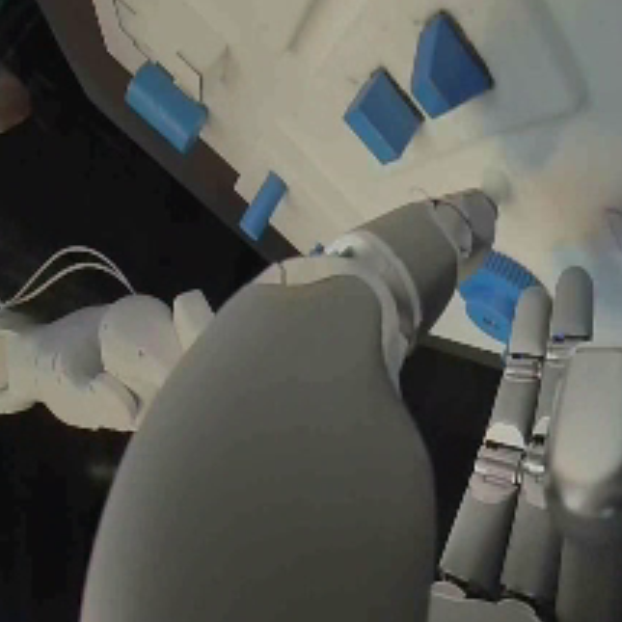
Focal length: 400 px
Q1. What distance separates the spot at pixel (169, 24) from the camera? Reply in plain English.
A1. Maybe 7.6 inches.

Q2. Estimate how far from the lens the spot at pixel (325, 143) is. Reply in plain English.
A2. It's about 8.5 inches away.

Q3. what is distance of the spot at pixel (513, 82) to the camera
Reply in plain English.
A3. Close to 3.6 inches.

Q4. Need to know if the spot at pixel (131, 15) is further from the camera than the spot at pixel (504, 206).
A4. Yes

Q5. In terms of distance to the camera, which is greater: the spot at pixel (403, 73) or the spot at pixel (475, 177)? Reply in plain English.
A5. That would be the spot at pixel (475, 177).

